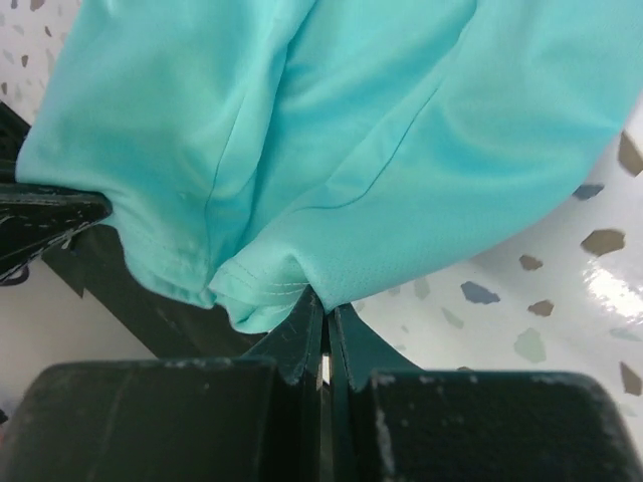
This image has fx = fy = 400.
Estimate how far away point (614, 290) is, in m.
0.18
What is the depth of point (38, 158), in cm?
16.0
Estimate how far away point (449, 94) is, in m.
0.16
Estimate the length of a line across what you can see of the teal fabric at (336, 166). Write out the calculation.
Real size ~ 23.0 cm
Edge pixels: (18, 166), (591, 166)
Size in pixels = 591 - 18 = 573 px
